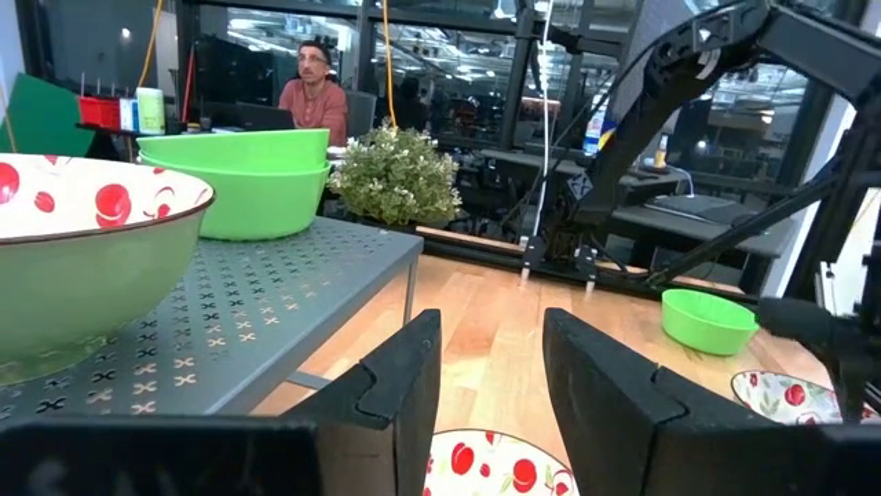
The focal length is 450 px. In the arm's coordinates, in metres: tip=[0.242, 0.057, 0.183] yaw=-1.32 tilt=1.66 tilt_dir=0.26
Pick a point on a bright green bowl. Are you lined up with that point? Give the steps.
Bright green bowl: pixel (277, 152)
Spot straight below the gripper: below the image
Error right in the image: about -0.127 m
Error up in the image: about 0.202 m
Image right, in the arm's axes = (cos(yaw), sin(yaw)) = (cos(-1.32), sin(-1.32)) = (0.248, -0.969)
Image up, in the arm's axes = (-sin(yaw), cos(yaw)) = (0.969, 0.248)
Move = error right * image right + error up * image up = -0.127 * (0.248, -0.969) + 0.202 * (0.969, 0.248) = (0.164, 0.173) m
New position = tip + move = (0.242, 0.057) + (0.164, 0.173) = (0.406, 0.230) m
Distance to move = sqrt(0.164^2 + 0.173^2) = 0.238 m
Lined up (within 0.02 m)? 0.238 >= 0.02, so no
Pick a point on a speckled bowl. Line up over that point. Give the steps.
Speckled bowl: pixel (117, 214)
Spot straight below the gripper: below the image
Error right in the image: about -0.177 m
Error up in the image: about 0.121 m
Image right, in the arm's axes = (cos(yaw), sin(yaw)) = (cos(-1.32), sin(-1.32)) = (0.248, -0.969)
Image up, in the arm's axes = (-sin(yaw), cos(yaw)) = (0.969, 0.248)
Move = error right * image right + error up * image up = -0.177 * (0.248, -0.969) + 0.121 * (0.969, 0.248) = (0.073, 0.202) m
New position = tip + move = (0.242, 0.057) + (0.073, 0.202) = (0.315, 0.259) m
Distance to move = sqrt(0.073^2 + 0.202^2) = 0.215 m
Lined up already (within 0.02 m)? 0.215 >= 0.02, so no
